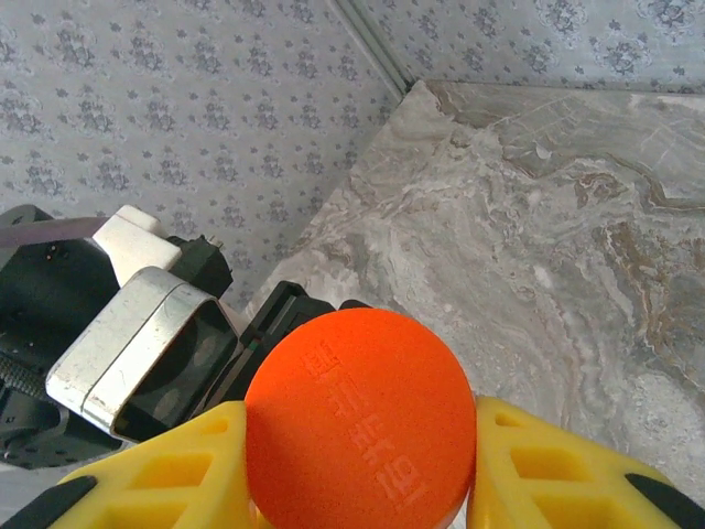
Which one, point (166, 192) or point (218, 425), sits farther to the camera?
point (166, 192)

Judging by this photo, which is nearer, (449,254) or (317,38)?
(449,254)

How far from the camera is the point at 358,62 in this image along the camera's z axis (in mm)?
805

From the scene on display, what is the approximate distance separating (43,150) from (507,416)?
71.3cm

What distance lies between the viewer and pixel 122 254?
134 millimetres

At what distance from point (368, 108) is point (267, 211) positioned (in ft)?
0.944

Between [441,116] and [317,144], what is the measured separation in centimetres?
24.0

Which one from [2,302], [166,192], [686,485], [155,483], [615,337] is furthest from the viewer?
[166,192]

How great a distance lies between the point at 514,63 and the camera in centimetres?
62.5

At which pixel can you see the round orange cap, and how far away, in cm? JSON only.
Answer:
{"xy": [359, 424], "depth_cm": 7.8}

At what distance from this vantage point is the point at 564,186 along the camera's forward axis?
0.507 metres

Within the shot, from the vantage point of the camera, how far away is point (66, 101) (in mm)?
587

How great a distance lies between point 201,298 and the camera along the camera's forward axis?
0.117 m

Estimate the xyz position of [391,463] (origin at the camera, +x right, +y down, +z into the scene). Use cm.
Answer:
(0.6, 3.4, 7.4)

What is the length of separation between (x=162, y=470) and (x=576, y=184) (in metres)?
0.535

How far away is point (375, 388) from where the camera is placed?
3.19 inches

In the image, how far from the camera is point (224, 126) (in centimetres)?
71.4

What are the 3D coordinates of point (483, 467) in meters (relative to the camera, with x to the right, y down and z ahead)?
(0.021, 0.032, 0.068)
